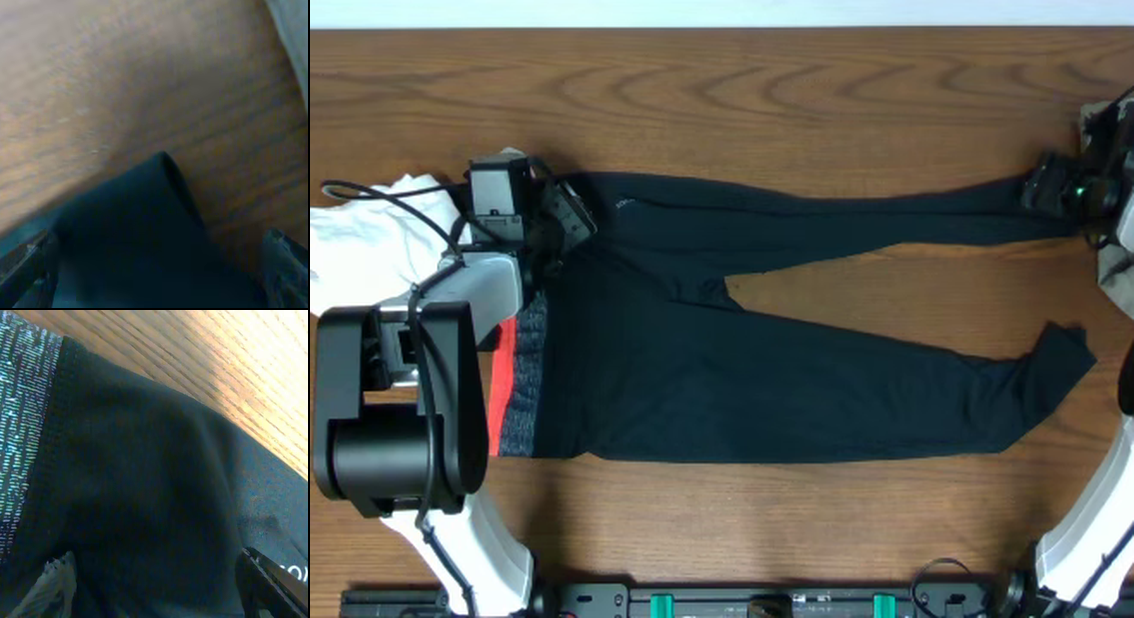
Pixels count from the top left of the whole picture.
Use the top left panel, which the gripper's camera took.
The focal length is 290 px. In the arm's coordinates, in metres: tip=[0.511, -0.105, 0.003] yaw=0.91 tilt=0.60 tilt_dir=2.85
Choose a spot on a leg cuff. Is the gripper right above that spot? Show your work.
Leg cuff: at (135, 219)
Spot straight below the gripper: (166, 245)
Gap right in the image ≈ -0.012 m
Gap up in the image ≈ 0.009 m
Image right, in the arm's axes = (cos(yaw), sin(yaw)) = (cos(0.91), sin(0.91)) = (0.614, 0.790)
Image up, in the arm's axes = (-sin(yaw), cos(yaw)) = (-0.790, 0.614)
Move = gap right * image right + gap up * image up = -0.012 * (0.614, 0.790) + 0.009 * (-0.790, 0.614) = (-0.014, -0.004) m
New position = tip + move = (0.511, -0.105) + (-0.014, -0.004) = (0.497, -0.109) m
Length of the move = sqrt((-0.014)^2 + (-0.004)^2) = 0.015 m
Lined up (within 0.02 m)? 0.015 < 0.02, so yes
